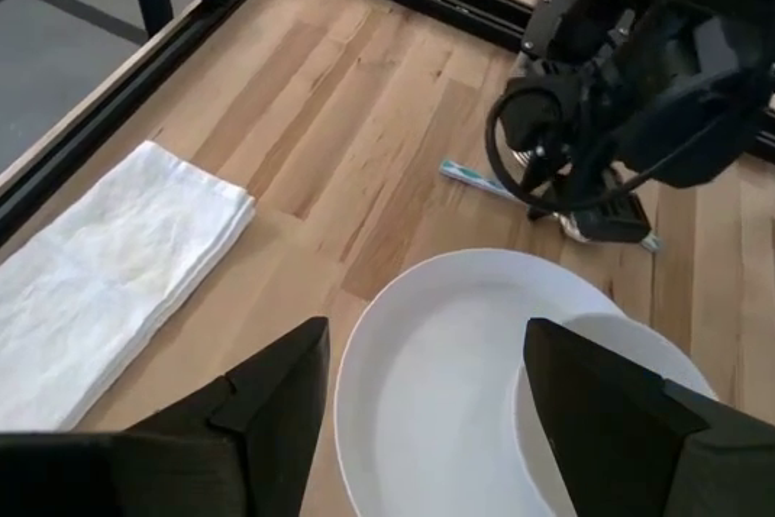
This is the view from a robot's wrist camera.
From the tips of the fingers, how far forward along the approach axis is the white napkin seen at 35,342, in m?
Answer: 0.175 m.
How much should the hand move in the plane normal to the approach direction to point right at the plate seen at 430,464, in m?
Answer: 0.015 m right and 0.193 m down.
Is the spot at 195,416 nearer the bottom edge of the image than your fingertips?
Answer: Yes.
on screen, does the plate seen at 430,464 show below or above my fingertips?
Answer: Below.
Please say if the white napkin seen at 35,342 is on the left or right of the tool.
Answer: Left.
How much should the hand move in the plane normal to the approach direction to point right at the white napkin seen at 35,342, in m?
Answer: 0.251 m left and 0.102 m down.
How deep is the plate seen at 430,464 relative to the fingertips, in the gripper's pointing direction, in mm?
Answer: 165 mm.
